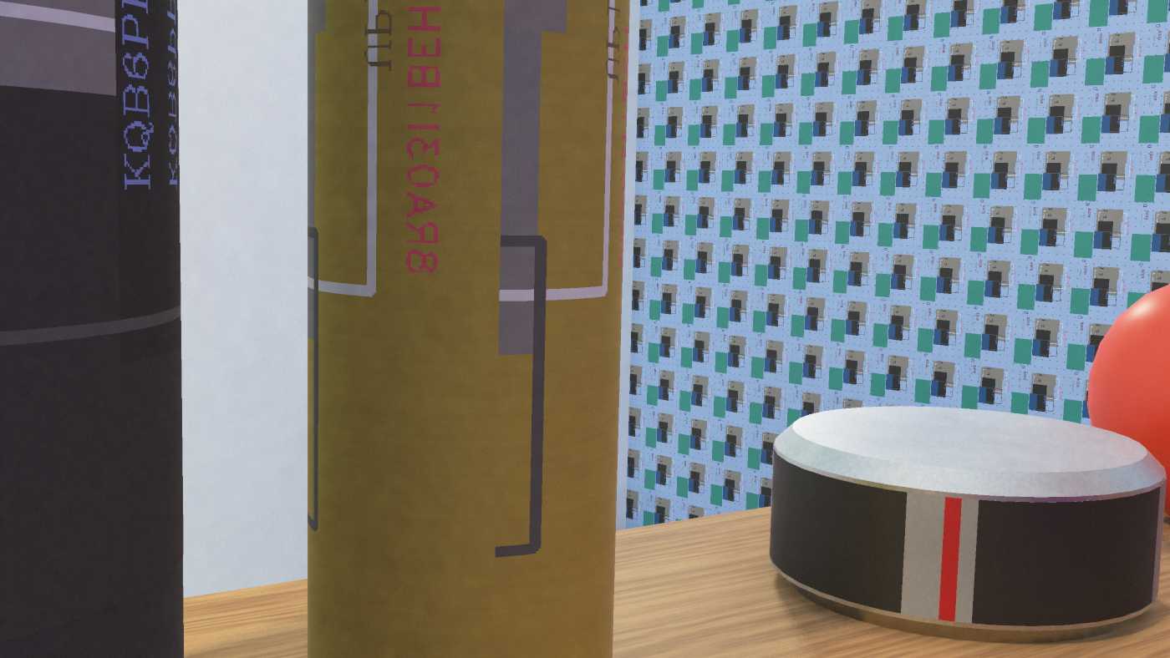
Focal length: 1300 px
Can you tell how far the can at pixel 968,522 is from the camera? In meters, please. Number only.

0.26

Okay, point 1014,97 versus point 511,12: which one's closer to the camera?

point 511,12

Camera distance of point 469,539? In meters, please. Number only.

0.20

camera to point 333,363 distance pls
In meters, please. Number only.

0.20

